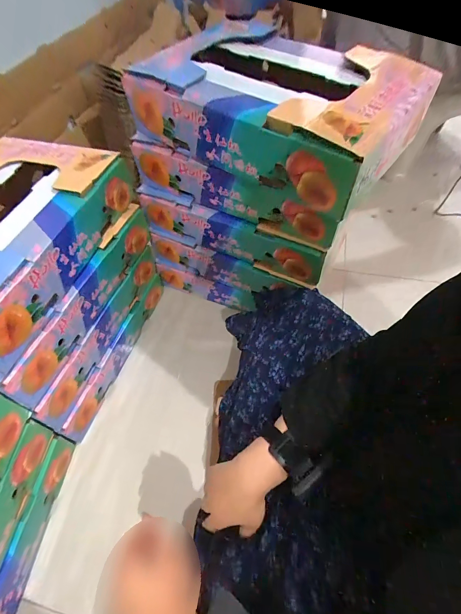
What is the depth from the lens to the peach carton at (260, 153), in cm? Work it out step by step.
Edges: (126, 68), (381, 178)
True span across the view ≈ 43.1 cm
Span in pixels = √((381 - 126)² + (178 - 68)²) = 278 px
Focal length ≈ 320 px
Distance from the camera = focal length × true span / span in pixels = 320 × 43.1 / 278 = 49.6 cm
